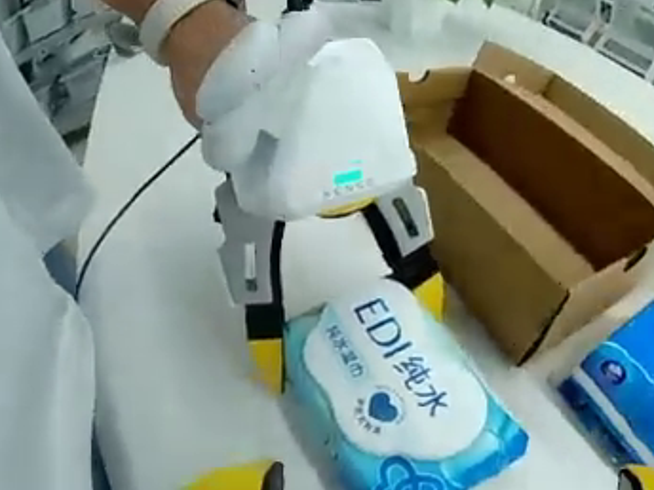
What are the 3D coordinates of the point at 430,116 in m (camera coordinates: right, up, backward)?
(0.111, 0.149, -0.433)

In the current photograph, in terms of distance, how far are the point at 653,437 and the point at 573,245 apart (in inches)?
8.25

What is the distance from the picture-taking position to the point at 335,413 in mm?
182

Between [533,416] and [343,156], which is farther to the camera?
[533,416]

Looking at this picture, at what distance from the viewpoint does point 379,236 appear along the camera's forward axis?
0.758ft

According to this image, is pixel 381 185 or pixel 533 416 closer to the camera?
pixel 381 185

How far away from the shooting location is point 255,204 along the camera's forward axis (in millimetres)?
146

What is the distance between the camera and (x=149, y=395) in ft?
0.84

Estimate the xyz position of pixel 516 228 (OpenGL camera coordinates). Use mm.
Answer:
(176, 18, -347)

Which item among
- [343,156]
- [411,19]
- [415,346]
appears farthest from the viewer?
[411,19]

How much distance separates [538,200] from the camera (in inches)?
14.17

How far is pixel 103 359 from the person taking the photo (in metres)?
0.28

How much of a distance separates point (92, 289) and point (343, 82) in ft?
1.02

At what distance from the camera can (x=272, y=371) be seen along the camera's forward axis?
0.23m

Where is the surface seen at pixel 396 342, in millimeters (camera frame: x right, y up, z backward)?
(36, -51, -203)

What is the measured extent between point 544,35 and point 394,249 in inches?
41.56

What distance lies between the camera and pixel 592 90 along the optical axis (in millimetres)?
630

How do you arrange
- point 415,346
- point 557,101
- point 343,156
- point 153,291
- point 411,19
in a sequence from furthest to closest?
1. point 411,19
2. point 557,101
3. point 153,291
4. point 415,346
5. point 343,156

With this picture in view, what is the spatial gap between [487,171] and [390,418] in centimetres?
31.9

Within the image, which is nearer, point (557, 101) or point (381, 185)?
point (381, 185)

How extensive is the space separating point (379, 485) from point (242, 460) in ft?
0.33

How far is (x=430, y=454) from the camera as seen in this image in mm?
163

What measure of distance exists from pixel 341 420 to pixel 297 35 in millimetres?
163
